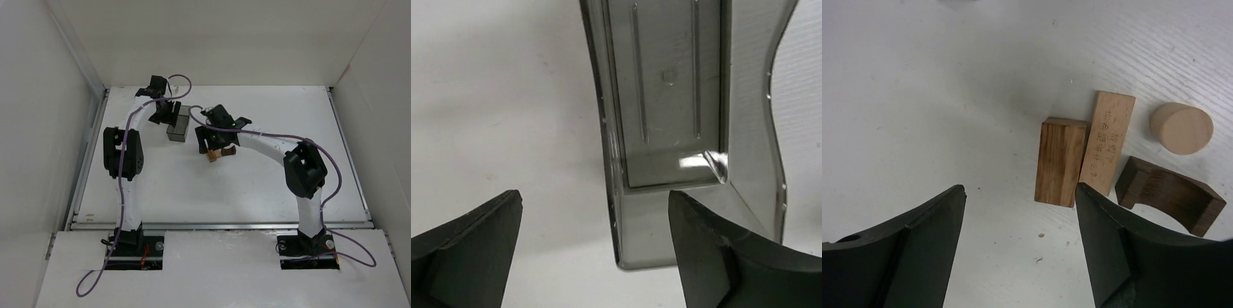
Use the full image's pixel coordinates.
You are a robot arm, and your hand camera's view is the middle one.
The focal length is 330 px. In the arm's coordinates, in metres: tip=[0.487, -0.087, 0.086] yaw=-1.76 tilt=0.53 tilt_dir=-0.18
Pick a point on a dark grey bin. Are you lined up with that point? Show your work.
Dark grey bin: at (670, 80)
Spot straight below the gripper: (596, 151)
Offset right in the picture ≈ 0.044 m
Offset up in the picture ≈ 0.043 m
Picture right, in the arm's axes = (cos(yaw), sin(yaw)) = (cos(-1.76), sin(-1.76)) = (-0.188, -0.982)
Picture up, in the arm's axes = (-sin(yaw), cos(yaw)) = (0.982, -0.188)
Move = offset right × picture right + offset up × picture up = 0.044 × (-0.188, -0.982) + 0.043 × (0.982, -0.188) = (0.034, -0.051) m
New position = tip + move = (0.487, -0.087) + (0.034, -0.051) = (0.521, -0.138) m
Length of the move = √(0.034² + (-0.051)²) = 0.061 m
Lined up (within 0.02 m)? 0.061 ≥ 0.02, so no
